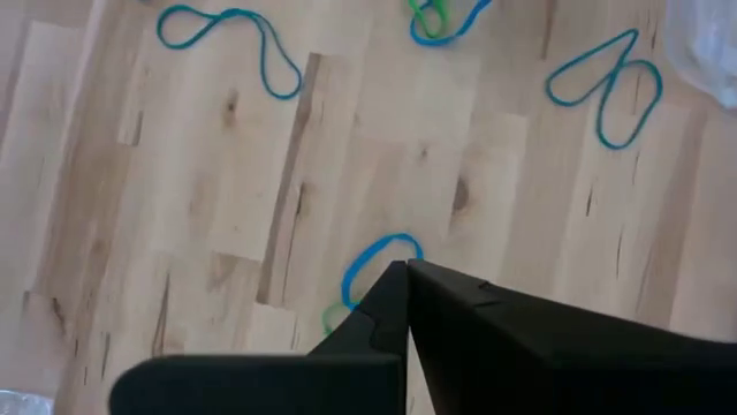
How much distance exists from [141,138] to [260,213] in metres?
0.111

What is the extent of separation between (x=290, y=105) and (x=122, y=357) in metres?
0.230

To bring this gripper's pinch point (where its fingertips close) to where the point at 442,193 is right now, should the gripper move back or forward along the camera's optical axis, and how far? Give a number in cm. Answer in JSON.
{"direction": "forward", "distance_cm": 17.2}

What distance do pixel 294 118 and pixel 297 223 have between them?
0.080 m

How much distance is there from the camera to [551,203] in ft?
0.916

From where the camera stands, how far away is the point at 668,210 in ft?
0.911

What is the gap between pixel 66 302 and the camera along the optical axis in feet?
0.928

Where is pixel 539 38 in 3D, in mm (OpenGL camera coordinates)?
(129, 131, -284)

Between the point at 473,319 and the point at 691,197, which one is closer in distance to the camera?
the point at 473,319

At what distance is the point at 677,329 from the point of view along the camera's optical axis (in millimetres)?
274

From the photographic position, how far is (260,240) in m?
0.282

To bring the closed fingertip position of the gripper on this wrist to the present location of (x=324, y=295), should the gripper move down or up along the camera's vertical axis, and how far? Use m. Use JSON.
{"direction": "down", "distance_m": 0.046}

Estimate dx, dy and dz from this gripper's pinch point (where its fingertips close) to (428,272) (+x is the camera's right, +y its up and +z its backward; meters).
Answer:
(0.004, 0.003, 0.018)

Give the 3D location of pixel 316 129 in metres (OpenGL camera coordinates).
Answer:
(-0.042, 0.061, -0.285)

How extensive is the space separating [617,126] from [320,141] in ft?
0.741

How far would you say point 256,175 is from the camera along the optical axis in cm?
28.4

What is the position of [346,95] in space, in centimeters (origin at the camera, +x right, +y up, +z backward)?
(-1.9, 8.8, -28.5)

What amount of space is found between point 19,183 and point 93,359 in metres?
0.148

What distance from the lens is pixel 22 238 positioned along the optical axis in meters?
0.286

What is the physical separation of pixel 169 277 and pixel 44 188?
0.398ft

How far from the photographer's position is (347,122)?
0.284m

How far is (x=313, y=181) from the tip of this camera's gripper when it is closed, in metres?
0.187

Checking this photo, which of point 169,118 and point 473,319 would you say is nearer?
point 473,319

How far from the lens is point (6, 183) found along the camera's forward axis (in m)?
0.287

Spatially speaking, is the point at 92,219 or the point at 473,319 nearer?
the point at 473,319
